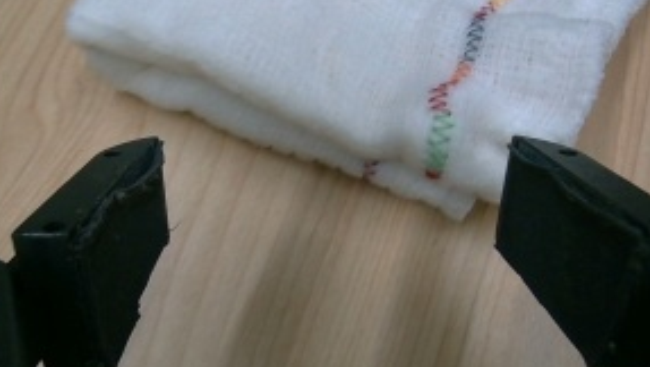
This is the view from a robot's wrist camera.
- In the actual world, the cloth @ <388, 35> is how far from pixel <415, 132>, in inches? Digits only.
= 1.0
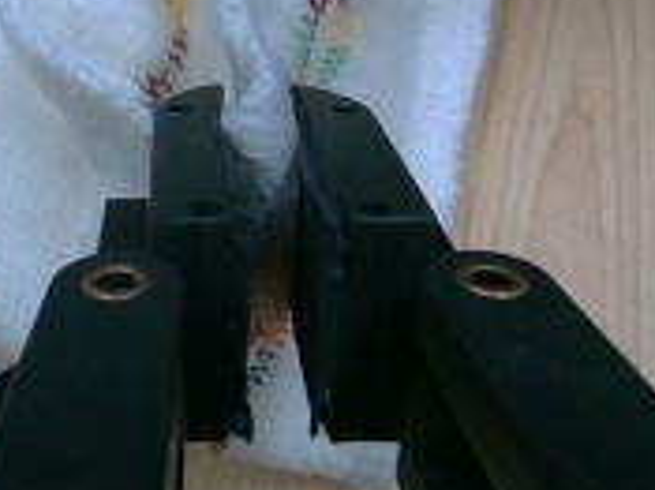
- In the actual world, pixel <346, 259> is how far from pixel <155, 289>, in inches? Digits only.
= 0.8
